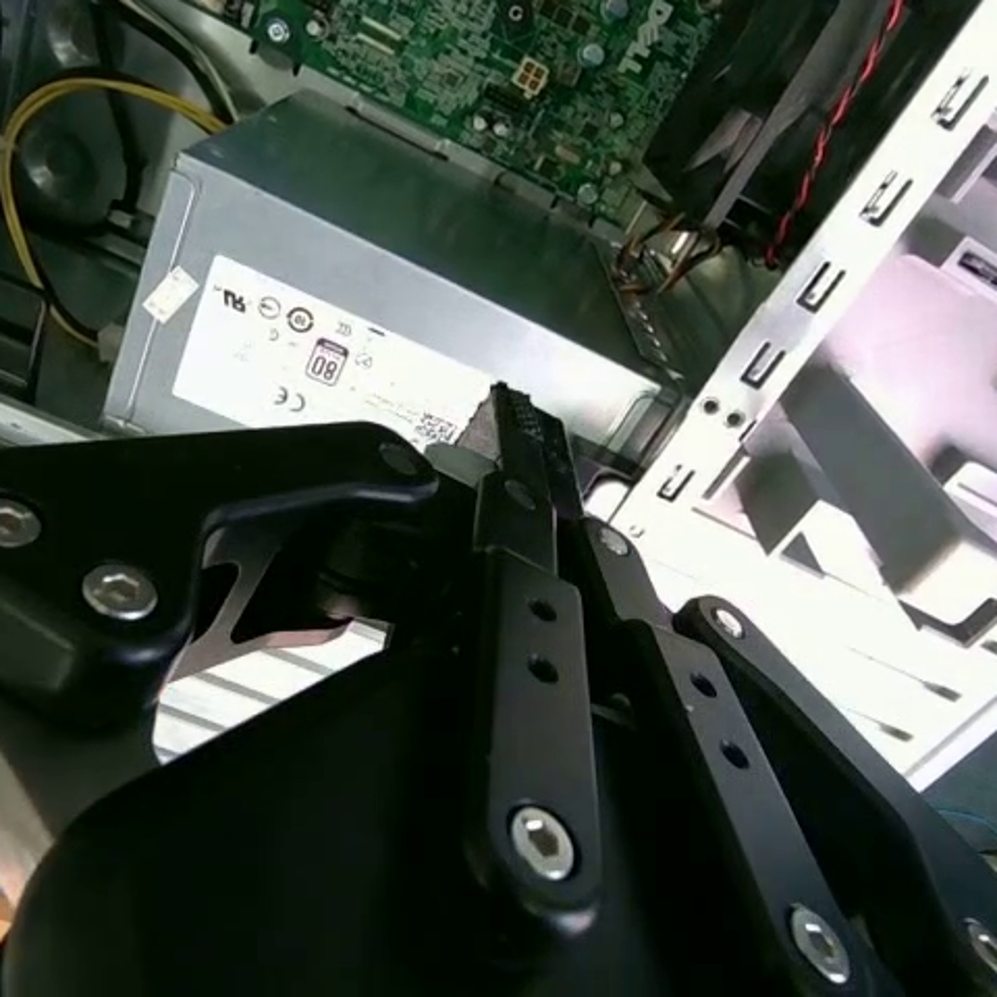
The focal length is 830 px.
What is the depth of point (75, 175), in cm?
33.9
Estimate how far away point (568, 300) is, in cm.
24.1
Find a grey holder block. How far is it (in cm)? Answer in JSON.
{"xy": [944, 566], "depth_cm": 25.8}
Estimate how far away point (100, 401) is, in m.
0.248
